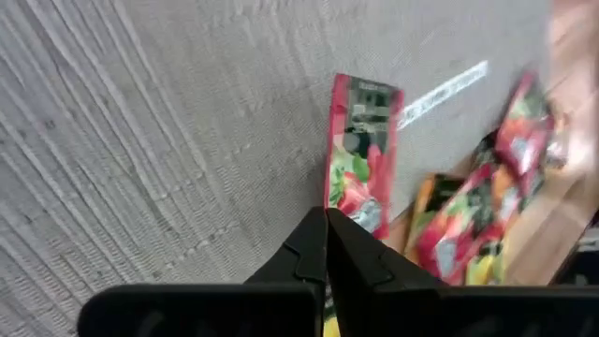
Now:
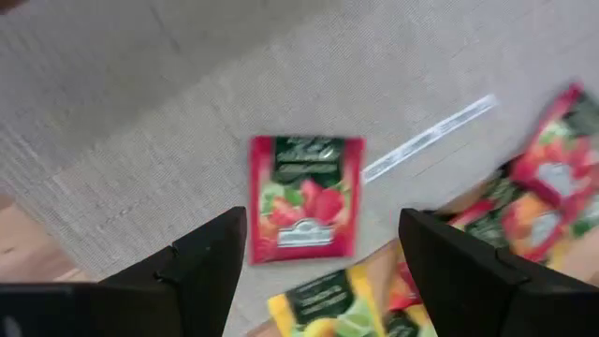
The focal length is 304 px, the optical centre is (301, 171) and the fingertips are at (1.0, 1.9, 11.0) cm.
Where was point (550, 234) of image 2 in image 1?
[512, 206]
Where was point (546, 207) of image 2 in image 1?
[511, 179]
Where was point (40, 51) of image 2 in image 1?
out of view
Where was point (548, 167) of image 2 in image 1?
[514, 141]
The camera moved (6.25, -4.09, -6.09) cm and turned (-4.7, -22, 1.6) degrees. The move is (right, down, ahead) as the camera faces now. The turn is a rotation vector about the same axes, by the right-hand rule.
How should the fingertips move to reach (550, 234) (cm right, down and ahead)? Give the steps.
Same point in image 1: (512, 206)
Lens distortion: small
Without the rotation = (512, 206) rotated by (4.7, 22, -1.6) degrees = (763, 181)
Shift in x = 763 − 550 = 213 px
Pixels from centre = 763 − 301 = 462 px
Depth = (focal length × move right − pixels from centre × move ahead) / shift = (304 × 6.25 − 462 × (-6.09)) / 213 = (1900 − (-2813.58)) / 213 = 4713.58 / 213 = 22.1 cm
Right of the camera ≈ 18.4 cm
Down from the camera ≈ 4.7 cm
Offset = (right, down, depth) − fingertips = (18.4, 4.7, 22.1) − (1.0, 1.9, 11.0) = (17.4, 2.8, 11.1) cm
Between the fingers? no
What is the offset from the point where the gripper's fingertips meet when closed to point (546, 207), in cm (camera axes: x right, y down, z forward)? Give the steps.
Same point in image 1: (511, 179)
Lens distortion: small
Without the rotation = (511, 179) rotated by (4.7, 22, -1.6) degrees = (764, 140)
Shift in x = 764 − 546 = 218 px
Pixels from centre = 764 − 301 = 463 px
Depth = (focal length × move right − pixels from centre × move ahead) / shift = (304 × 6.25 − 463 × (-6.09)) / 218 = (1900 − (-2819.67)) / 218 = 4719.67 / 218 = 21.6 cm
Right of the camera ≈ 17.6 cm
Down from the camera ≈ 2.6 cm
Offset = (right, down, depth) − fingertips = (17.6, 2.6, 21.6) − (1.0, 1.9, 11.0) = (16.6, 0.7, 10.6) cm
Between the fingers? no
